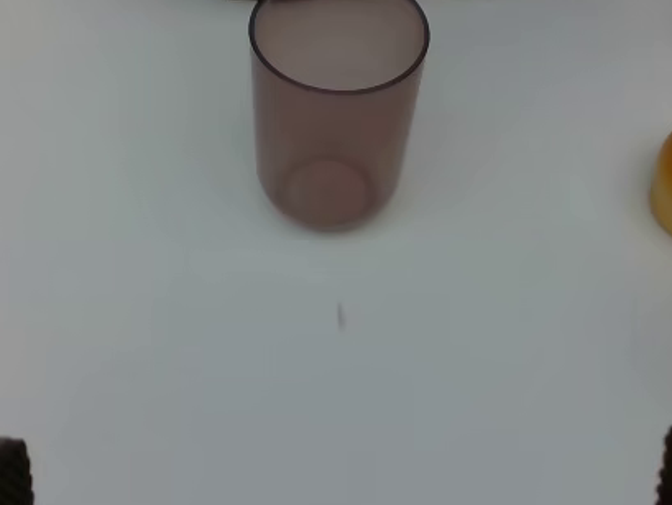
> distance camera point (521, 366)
40.2 cm
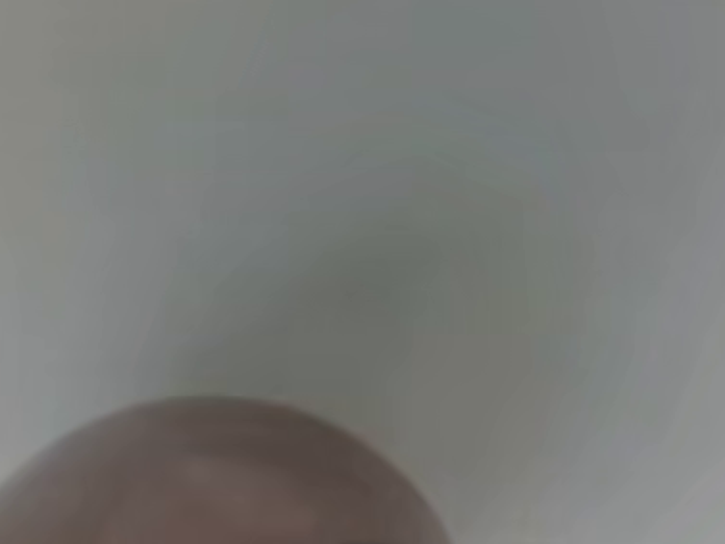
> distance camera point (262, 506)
19.1 cm
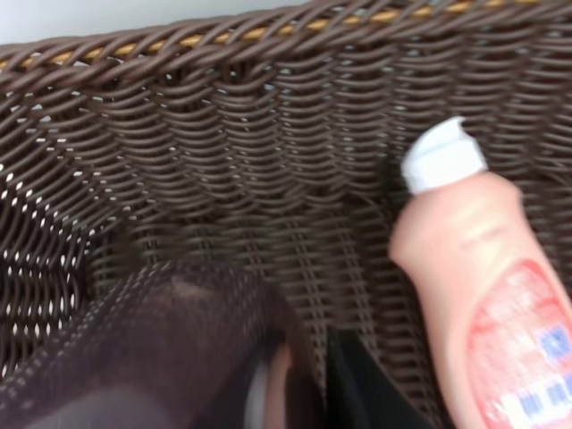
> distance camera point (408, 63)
18.6 cm
